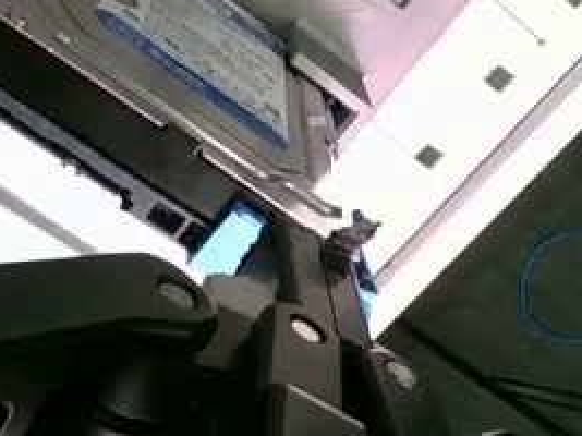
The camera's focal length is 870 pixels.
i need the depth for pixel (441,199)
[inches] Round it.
It's 14 in away.
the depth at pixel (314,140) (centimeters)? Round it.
Roughly 25 cm from the viewpoint.
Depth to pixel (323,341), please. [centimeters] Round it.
Approximately 12 cm.
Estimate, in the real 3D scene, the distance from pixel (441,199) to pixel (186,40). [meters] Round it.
Roughly 0.16 m in a straight line.
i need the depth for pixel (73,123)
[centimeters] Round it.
Approximately 19 cm.
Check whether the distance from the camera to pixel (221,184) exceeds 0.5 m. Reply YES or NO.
NO.
